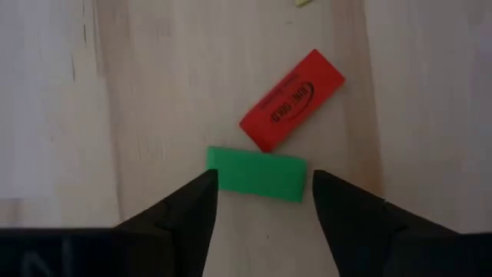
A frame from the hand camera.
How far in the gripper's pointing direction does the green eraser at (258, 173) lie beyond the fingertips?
1.0 cm.
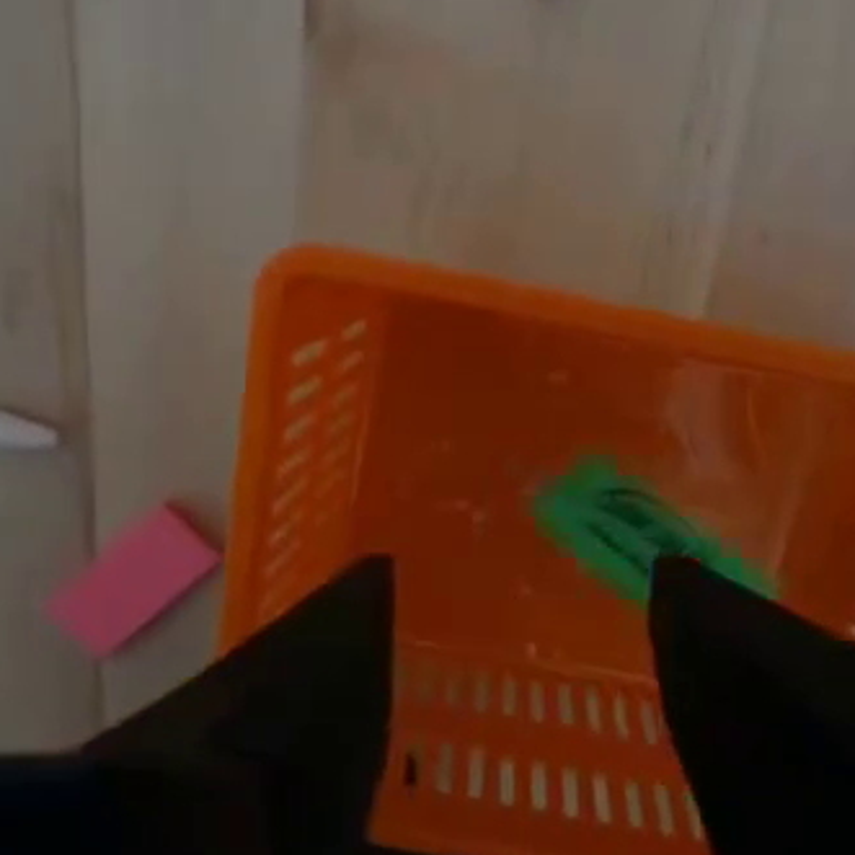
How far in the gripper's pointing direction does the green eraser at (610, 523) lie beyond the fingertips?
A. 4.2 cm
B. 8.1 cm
B.
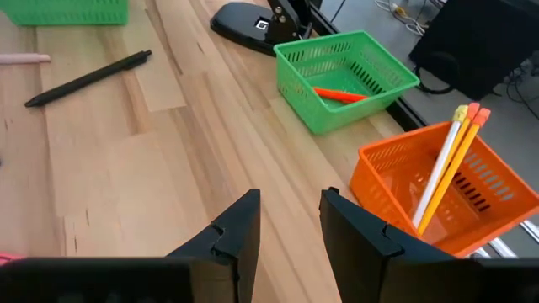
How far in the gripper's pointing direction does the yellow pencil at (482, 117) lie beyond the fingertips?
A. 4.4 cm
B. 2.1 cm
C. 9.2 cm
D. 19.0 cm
D.
